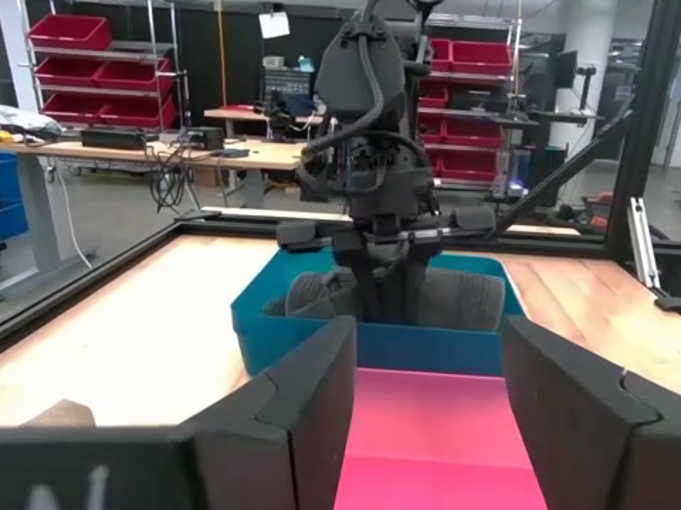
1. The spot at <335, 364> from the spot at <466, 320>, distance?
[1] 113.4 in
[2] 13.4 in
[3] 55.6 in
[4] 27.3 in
[2]
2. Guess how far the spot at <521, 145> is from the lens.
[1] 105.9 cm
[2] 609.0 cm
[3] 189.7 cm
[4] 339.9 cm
[4]
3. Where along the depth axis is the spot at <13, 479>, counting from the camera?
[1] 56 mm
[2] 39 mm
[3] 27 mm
[2]
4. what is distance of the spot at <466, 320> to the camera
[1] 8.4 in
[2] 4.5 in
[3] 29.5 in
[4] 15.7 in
[4]
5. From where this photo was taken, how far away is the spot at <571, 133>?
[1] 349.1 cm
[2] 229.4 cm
[1]
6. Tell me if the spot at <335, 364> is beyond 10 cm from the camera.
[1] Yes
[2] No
[2]
